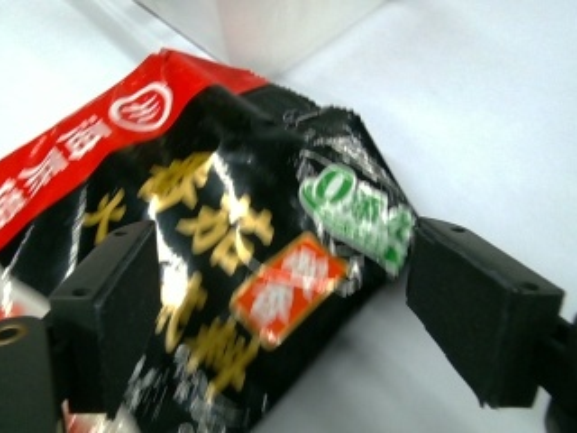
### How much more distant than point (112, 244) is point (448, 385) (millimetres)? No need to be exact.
48 millimetres

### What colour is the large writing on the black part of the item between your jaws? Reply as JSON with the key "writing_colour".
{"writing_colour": "yellow"}

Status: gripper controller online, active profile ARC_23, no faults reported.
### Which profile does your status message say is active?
The active profile is ARC_23.

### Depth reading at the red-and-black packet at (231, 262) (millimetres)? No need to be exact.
116 millimetres

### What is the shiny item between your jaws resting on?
It is resting on a white surface.

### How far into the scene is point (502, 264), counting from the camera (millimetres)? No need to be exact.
78 millimetres

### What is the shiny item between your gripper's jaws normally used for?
It is a packet normally used to hold and protect a product, most likely food.

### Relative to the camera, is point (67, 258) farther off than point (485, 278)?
yes

